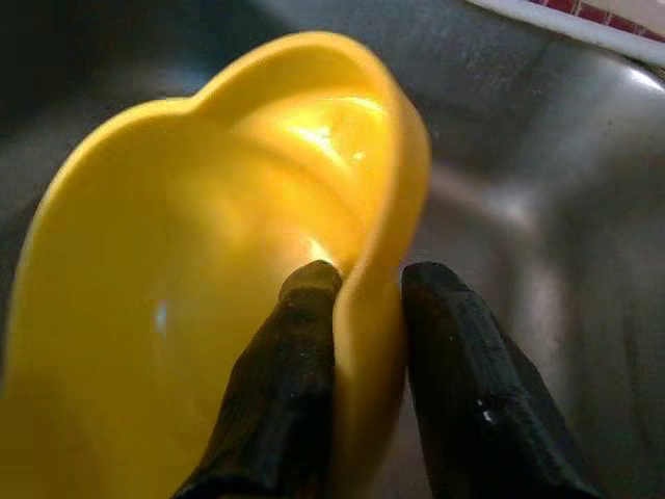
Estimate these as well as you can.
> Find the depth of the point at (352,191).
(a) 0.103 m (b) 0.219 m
a
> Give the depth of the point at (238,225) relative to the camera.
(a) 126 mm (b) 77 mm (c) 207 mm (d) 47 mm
a
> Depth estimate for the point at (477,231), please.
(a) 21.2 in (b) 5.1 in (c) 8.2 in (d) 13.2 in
d
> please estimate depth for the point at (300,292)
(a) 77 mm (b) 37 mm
a
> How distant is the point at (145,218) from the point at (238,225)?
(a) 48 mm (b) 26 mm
b
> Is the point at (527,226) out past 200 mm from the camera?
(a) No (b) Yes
b
